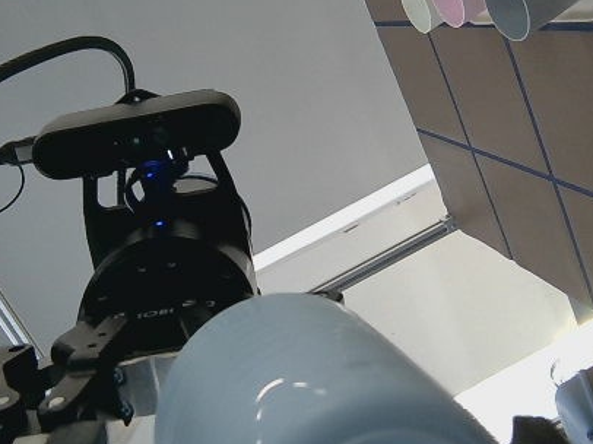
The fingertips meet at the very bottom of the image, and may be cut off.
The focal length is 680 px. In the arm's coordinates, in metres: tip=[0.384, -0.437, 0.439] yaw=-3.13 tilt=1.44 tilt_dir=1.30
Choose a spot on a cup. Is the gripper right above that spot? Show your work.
Cup: at (327, 441)
Spot straight below the gripper: (306, 439)
Error right in the picture ~ -0.003 m
Error up in the picture ~ 0.033 m
Picture right, in the arm's axes = (cos(yaw), sin(yaw)) = (cos(-3.13), sin(-3.13)) = (-1.000, -0.012)
Picture up, in the arm's axes = (-sin(yaw), cos(yaw)) = (0.012, -1.000)
Move = error right * picture right + error up * picture up = -0.003 * (-1.000, -0.012) + 0.033 * (0.012, -1.000) = (0.003, -0.033) m
Goal = tip + move = (0.384, -0.437) + (0.003, -0.033) = (0.387, -0.470) m
Distance to move = sqrt(0.003**2 + (-0.033)**2) = 0.033 m
Lined up (within 0.02 m)? 0.033 >= 0.02, so no
